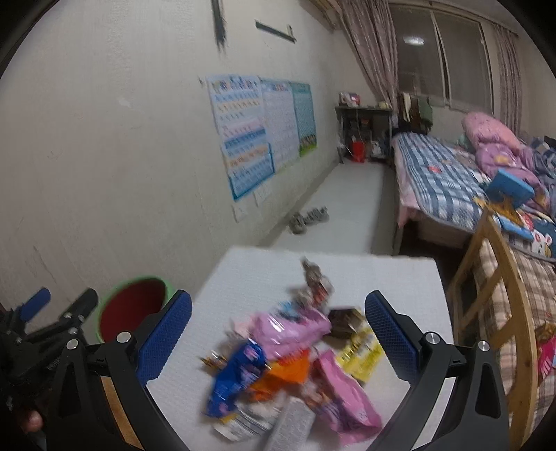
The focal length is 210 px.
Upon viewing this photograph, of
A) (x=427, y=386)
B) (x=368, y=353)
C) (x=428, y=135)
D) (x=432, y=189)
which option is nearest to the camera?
(x=427, y=386)

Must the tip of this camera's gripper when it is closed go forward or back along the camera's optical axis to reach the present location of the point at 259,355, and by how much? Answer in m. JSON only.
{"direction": "forward", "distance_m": 0.107}

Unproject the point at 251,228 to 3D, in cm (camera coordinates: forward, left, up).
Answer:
(112.8, 14.5, 3.2)

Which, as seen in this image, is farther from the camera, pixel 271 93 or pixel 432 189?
pixel 271 93

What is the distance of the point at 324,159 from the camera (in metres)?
2.007

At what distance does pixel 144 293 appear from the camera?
0.500 metres

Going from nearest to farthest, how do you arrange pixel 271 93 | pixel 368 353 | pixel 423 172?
pixel 368 353
pixel 423 172
pixel 271 93

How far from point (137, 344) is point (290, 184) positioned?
4.749 ft

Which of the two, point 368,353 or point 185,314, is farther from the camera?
point 368,353

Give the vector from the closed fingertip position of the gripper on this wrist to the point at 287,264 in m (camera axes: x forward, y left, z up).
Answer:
(0.371, -0.019, -0.035)

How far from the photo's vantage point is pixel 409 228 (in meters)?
0.655

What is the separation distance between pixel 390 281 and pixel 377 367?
197mm

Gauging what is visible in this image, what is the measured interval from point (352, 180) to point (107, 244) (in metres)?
2.039

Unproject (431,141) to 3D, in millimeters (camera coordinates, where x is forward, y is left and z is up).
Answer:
(1435, -1388, 845)

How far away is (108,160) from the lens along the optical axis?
43.3 centimetres

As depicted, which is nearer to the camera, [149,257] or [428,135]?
[149,257]

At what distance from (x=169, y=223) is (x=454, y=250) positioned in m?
1.053

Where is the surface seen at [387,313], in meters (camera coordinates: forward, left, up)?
(0.084, -0.050, -0.037)

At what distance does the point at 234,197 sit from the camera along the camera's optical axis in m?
0.970

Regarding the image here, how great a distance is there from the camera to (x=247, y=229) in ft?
3.614

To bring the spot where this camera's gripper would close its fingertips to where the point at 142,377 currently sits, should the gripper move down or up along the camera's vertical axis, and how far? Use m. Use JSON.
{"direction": "down", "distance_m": 0.017}

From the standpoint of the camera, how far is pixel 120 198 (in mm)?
498

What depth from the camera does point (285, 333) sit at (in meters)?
0.271

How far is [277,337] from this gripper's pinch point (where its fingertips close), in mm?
170

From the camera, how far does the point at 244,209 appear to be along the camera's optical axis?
1.048m

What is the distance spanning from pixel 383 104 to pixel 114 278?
278.4 cm

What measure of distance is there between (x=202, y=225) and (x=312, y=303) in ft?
2.017
